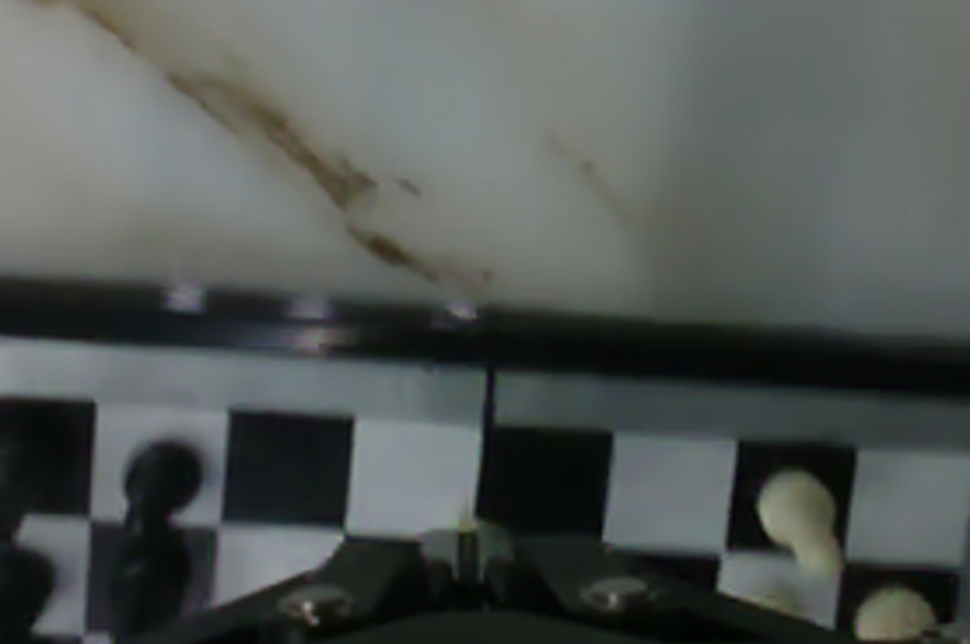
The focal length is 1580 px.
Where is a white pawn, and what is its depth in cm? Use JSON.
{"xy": [793, 498], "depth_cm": 27.5}
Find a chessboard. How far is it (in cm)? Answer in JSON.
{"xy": [383, 421], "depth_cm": 27.3}
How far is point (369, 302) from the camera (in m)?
0.282
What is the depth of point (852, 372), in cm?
27.9
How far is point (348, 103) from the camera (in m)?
0.275
